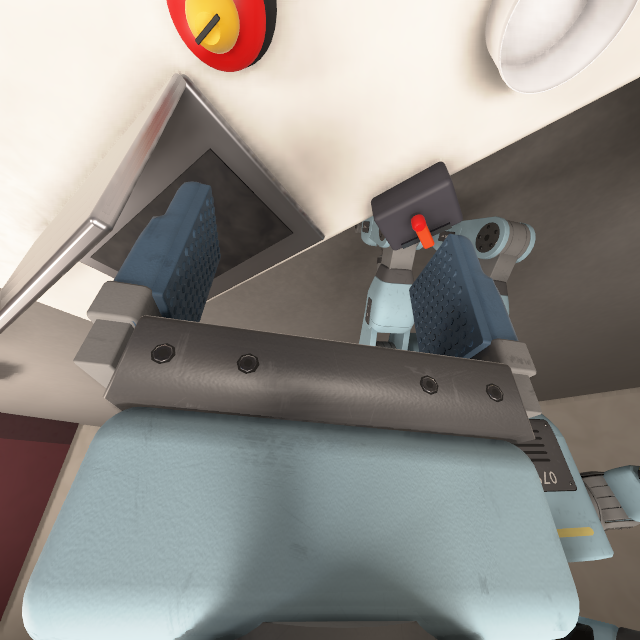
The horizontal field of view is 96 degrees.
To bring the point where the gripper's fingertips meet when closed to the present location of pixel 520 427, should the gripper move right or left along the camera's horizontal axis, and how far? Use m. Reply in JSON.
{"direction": "right", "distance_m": 0.044}

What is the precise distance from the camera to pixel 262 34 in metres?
0.273

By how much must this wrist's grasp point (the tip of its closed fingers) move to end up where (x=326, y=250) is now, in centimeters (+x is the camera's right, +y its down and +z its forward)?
(3.3, -34.9, 144.4)

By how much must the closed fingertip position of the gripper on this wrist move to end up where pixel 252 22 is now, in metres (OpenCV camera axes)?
(-0.065, -0.240, 0.135)

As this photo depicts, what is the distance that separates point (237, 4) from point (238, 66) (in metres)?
0.046

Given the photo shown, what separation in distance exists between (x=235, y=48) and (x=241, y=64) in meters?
0.014

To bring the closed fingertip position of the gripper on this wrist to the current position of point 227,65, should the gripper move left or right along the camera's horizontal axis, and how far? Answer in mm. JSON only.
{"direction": "left", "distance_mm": 97}

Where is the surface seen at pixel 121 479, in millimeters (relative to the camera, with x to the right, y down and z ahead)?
(-33, 26, 47)

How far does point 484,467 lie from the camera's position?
0.060 m

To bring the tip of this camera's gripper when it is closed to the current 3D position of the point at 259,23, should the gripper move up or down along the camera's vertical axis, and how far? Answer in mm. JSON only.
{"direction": "up", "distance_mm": 242}

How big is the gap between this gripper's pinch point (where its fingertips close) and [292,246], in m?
0.437

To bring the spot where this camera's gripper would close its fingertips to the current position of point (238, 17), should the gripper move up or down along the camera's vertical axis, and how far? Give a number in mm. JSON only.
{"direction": "up", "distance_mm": 234}

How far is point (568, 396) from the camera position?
421.6 centimetres

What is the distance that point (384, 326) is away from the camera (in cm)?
87.3

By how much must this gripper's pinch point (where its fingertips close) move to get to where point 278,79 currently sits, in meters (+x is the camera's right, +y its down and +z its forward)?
(-0.052, -0.252, 0.211)

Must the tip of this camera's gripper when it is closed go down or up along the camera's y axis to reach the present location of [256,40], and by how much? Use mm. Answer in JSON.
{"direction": "up", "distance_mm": 235}

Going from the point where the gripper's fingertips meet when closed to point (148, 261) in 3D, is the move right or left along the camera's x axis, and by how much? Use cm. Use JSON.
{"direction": "left", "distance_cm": 5.1}

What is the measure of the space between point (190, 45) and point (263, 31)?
7.2 cm

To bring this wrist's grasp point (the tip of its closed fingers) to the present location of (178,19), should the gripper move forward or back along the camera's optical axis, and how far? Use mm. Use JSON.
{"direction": "forward", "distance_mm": 133}

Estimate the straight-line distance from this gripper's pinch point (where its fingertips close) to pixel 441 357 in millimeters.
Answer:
74
